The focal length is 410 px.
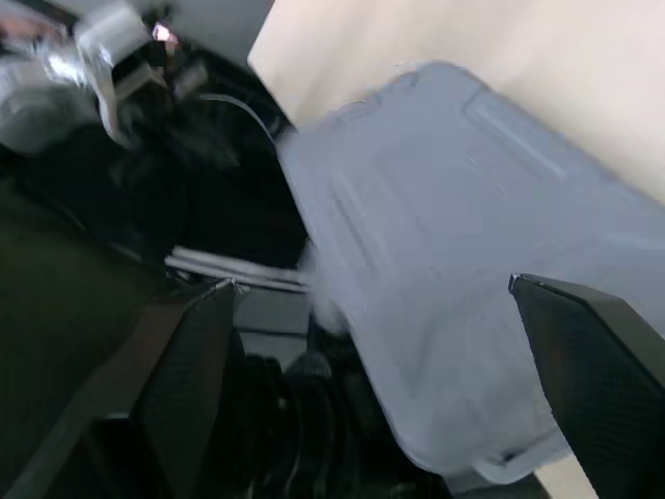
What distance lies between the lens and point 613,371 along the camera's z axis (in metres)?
0.065

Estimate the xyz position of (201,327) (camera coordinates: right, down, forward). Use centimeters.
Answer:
(-2.6, 1.5, 7.8)

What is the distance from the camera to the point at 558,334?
81mm

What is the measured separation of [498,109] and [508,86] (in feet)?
0.072

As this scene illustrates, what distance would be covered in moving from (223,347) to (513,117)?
200mm

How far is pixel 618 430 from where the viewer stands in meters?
0.064

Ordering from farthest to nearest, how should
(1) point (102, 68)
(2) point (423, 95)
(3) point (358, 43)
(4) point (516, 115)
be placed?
(3) point (358, 43), (1) point (102, 68), (2) point (423, 95), (4) point (516, 115)

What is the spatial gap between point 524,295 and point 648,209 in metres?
0.108

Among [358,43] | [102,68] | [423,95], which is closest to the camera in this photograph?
[423,95]

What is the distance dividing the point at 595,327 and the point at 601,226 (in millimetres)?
127

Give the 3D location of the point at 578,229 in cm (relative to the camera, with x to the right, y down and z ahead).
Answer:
(10.7, -1.0, 17.9)

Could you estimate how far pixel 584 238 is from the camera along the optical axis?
0.176 m

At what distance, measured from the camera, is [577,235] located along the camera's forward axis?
0.178 metres

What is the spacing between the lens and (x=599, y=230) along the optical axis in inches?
6.83

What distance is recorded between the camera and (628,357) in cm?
6.2

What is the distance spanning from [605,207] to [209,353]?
0.173 metres

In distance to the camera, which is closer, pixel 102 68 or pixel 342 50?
pixel 102 68

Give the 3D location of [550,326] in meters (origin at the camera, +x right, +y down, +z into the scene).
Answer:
(0.045, 0.016, 0.085)

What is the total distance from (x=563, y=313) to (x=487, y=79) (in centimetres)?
21.6

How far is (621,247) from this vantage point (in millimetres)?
166

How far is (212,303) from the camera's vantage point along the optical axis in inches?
3.33

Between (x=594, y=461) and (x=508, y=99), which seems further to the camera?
(x=508, y=99)
